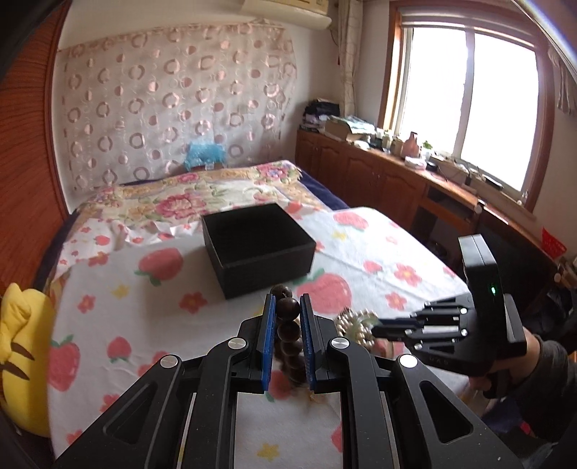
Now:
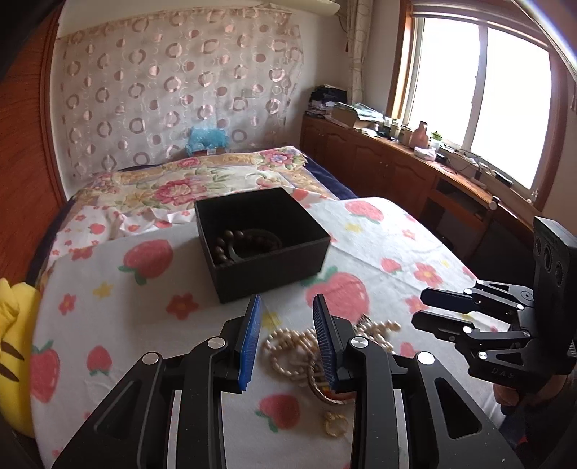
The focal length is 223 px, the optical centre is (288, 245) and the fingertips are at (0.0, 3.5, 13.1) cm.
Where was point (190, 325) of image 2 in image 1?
[201, 317]
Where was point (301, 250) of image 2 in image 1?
[292, 254]
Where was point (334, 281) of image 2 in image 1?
[321, 280]
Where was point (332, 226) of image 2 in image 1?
[320, 234]
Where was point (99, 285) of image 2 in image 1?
[117, 287]
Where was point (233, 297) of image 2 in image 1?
[236, 293]
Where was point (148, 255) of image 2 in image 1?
[160, 262]
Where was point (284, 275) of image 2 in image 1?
[278, 275]
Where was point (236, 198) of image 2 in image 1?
[236, 212]
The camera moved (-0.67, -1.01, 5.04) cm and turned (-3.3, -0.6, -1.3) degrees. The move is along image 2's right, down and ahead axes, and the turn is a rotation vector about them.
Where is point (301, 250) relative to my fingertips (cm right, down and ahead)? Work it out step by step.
Same point in image 1: (292, 254)
Lens distortion: small
Without the rotation = (292, 254) rotated by (3.3, 0.6, 1.3) degrees = (294, 241)
Shift in y = 241 − 250 = -9 px, too small to triangulate
Depth ≈ 22.3 cm
Right of the camera = (x − centre x) × depth / focal length = (301 − 288) × 22.3 / 223 = 1.3 cm
Down from the camera = (y − centre y) × depth / focal length = (250 − 245) × 22.3 / 223 = 0.5 cm
Offset = (right, down, depth) − fingertips = (1.3, 0.5, 22.3) − (0.0, 3.5, 13.1) = (1.3, -3.0, 9.2) cm
Between the fingers? no
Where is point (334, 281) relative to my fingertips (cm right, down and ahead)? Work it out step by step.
Same point in image 1: (321, 280)
Lens distortion: small
Without the rotation = (321, 280) rotated by (3.3, 0.6, 1.3) degrees = (322, 268)
Shift in y = 268 − 281 = -13 px
Pixels from centre = 268 − 245 = 23 px
Depth = (focal length × move down − pixels from centre × move ahead) / shift = (223 × (-1.01) − 23 × 5.04) / (-13) = (-225.23 − 115.92) / (-13) = -341.15 / (-13) = 26.2 cm
Right of the camera ≈ 5.5 cm
Down from the camera ≈ 4.4 cm
Offset = (right, down, depth) − fingertips = (5.5, 4.4, 26.2) − (0.0, 3.5, 13.1) = (5.5, 0.9, 13.1) cm
Between the fingers? no
